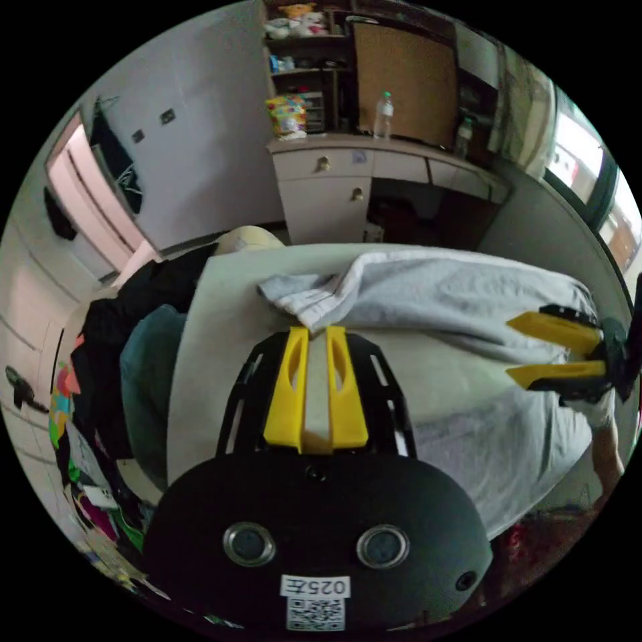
How far apart, point to point, are pixel [402, 269] and pixel [265, 263]?
1. 17.9 centimetres
2. 9.0 centimetres
Answer: 1
I need to know if pixel [221, 278] is closer than 10 centimetres to the camera.
1. Yes
2. No
Answer: 2
Relative to the camera, is pixel [402, 269] farther off than pixel [182, 188]?
1. No
2. Yes
Answer: 1
Going by depth from the camera, is pixel [488, 295] the nearer one relative to pixel [186, 382]?
1. Yes
2. No
Answer: 2
